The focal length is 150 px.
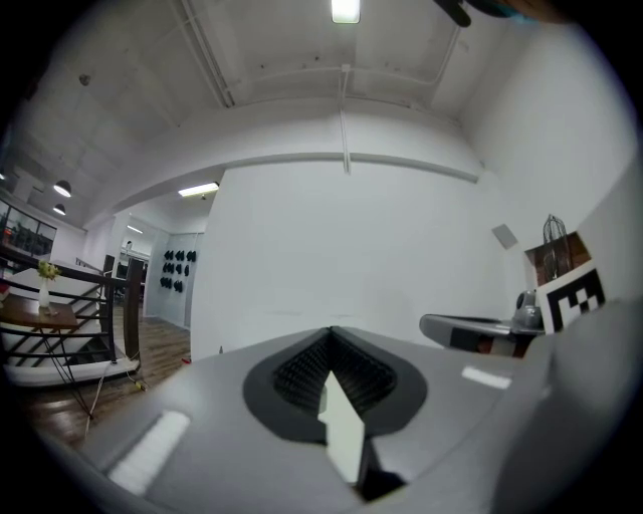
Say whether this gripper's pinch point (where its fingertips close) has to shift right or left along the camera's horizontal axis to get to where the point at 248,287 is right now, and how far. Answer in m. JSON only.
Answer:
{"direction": "left", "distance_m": 0.438}

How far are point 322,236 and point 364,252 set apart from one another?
0.841 feet

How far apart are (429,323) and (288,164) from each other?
4.058ft

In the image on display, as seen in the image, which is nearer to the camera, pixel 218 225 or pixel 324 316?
pixel 324 316

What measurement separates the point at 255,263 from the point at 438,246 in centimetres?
112.6

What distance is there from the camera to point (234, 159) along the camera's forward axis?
1024 mm

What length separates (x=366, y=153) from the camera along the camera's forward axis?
957 mm

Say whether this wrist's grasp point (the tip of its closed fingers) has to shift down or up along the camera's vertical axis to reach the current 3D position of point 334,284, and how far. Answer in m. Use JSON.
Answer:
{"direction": "down", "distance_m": 0.101}

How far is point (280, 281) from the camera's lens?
81.2 cm

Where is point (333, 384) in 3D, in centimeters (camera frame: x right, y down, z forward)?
(4.3, 56.8, 54.4)

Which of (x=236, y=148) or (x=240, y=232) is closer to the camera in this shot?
(x=240, y=232)

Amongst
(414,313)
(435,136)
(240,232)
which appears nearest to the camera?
(414,313)

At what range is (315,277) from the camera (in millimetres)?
808

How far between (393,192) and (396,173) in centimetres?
19.5

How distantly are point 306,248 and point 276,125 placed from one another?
1258 millimetres

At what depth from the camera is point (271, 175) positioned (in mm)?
1010

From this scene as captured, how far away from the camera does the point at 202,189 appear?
252.9cm

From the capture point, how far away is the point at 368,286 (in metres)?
0.783

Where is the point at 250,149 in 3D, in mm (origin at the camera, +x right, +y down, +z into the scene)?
(-610, -899, 1049)

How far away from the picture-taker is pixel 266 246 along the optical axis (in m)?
0.868

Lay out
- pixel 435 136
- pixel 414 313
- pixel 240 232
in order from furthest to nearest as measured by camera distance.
pixel 435 136 → pixel 240 232 → pixel 414 313

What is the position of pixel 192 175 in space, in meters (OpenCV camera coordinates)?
(-1.265, -0.781, 1.091)

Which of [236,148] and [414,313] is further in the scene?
[236,148]

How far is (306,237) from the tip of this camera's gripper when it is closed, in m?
0.781

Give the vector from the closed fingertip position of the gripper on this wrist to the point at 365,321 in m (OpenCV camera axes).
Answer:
(0.210, 0.292, 0.628)

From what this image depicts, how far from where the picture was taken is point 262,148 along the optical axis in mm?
1034

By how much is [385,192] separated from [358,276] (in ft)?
1.955
